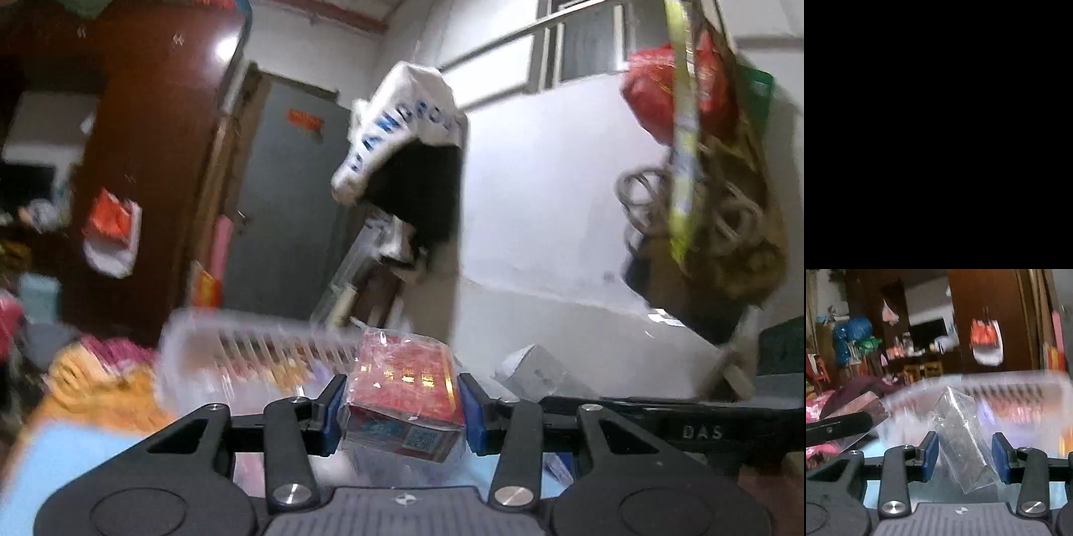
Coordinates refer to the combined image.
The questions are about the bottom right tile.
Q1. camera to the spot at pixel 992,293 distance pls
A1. about 214.0 centimetres

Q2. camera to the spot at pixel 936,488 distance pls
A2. about 33.2 centimetres

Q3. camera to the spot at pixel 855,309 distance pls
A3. about 329.0 centimetres

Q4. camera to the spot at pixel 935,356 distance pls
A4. about 276.0 centimetres

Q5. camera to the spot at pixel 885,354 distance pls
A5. about 315.1 centimetres

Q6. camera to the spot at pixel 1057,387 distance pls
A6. about 33.4 centimetres

